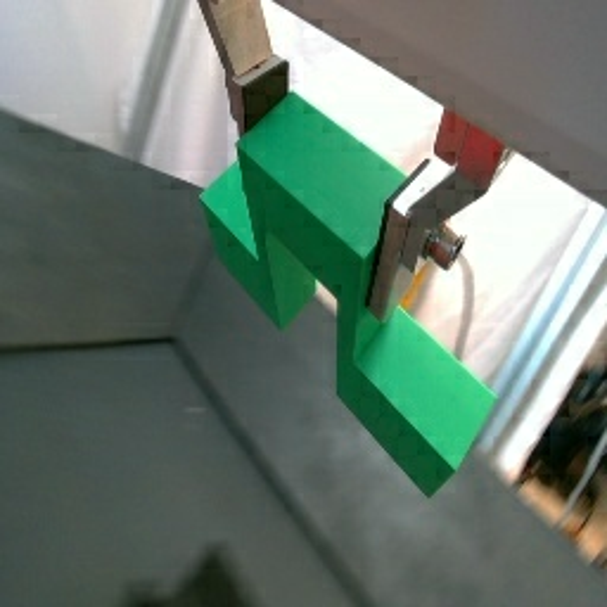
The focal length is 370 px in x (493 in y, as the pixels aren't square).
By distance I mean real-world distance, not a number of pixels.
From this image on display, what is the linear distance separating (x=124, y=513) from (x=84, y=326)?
0.692 ft

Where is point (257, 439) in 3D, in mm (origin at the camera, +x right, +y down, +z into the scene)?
(-54, 138, 510)

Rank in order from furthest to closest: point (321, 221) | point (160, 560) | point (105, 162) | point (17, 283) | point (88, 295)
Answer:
point (105, 162)
point (88, 295)
point (17, 283)
point (160, 560)
point (321, 221)

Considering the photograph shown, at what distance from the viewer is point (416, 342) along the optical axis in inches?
5.99

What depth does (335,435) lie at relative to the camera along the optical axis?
0.501 meters

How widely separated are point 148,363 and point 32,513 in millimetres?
226

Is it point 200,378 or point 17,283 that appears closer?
point 17,283

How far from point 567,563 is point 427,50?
0.514m

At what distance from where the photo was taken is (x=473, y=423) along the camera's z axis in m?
0.138

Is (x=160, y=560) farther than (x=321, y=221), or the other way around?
(x=160, y=560)

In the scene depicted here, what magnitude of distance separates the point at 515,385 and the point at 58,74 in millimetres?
992

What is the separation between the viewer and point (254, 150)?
128 millimetres

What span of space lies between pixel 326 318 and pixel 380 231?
1.551ft

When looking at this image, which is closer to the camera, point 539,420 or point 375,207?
point 375,207

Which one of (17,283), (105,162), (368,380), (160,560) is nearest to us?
(368,380)

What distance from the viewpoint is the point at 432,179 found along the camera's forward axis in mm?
94

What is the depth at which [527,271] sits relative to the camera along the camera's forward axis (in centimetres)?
55.1

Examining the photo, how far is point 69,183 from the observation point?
470mm

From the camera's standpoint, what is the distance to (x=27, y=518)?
0.980 ft

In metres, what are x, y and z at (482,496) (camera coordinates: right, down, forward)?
(0.229, 0.176, 0.453)

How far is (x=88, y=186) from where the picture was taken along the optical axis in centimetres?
49.0

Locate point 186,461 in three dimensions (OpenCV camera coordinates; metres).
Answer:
(-0.128, 0.135, 0.431)

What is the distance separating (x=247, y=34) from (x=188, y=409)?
0.431 metres
